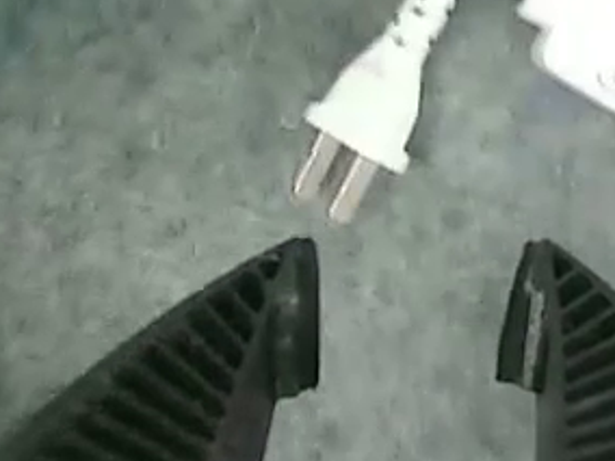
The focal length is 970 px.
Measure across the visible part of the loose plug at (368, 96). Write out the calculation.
True span ≈ 4.8 cm
Edges: (333, 219), (391, 19)
Span in the image = √((391 − 333)² + (219 − 19)²) = 208 px
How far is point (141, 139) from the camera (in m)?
0.21
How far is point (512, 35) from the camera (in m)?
0.22
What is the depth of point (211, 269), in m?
0.22
